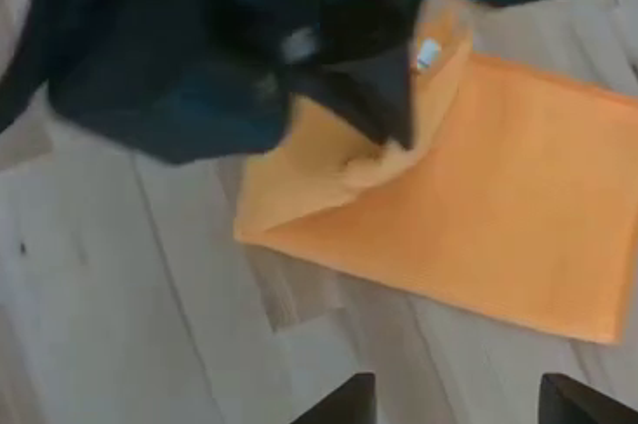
[request] Turning the image 90 degrees clockwise, in which half would the orange cloth towel near <491, 221> land, top or bottom?
[reply] bottom
[request] Would pulling the white tag near <431, 56> to the left bring it closer to the centre of the photo?
[reply] yes
